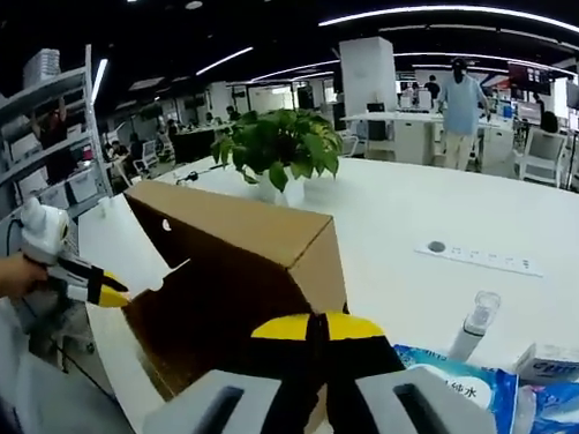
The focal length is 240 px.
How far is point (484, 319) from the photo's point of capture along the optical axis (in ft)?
0.545

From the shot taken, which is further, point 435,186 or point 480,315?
point 435,186

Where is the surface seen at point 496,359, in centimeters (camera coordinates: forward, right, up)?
(19.1, 26.6, -19.9)

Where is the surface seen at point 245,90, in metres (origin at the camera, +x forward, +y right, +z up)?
(5.659, -1.232, 3.252)

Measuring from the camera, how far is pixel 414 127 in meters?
2.592

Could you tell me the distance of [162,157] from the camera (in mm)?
4860

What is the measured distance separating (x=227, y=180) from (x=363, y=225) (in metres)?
0.717

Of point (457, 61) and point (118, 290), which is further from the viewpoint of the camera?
point (457, 61)

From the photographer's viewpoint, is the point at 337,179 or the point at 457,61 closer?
the point at 337,179

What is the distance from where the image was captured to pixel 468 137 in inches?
77.41

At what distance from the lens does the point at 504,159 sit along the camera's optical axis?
1.861m

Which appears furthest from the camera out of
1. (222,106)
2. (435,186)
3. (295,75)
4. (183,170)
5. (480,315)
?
(222,106)

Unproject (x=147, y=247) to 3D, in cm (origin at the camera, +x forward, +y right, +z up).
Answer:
(63.1, -42.6, -9.4)

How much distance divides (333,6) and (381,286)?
4.356 metres

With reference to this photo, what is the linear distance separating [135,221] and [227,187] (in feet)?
1.374

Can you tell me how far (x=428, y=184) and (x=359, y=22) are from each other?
4.779m

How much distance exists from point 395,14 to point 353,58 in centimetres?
156.5

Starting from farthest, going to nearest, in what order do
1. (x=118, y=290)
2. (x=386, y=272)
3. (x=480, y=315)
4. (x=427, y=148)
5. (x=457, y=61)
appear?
(x=427, y=148), (x=457, y=61), (x=386, y=272), (x=118, y=290), (x=480, y=315)

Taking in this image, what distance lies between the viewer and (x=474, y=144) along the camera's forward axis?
6.832 feet

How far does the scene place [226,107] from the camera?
19.683ft

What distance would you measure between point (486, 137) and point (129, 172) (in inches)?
250.44

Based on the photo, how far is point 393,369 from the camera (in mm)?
61

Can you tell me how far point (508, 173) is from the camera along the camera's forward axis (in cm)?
186.8
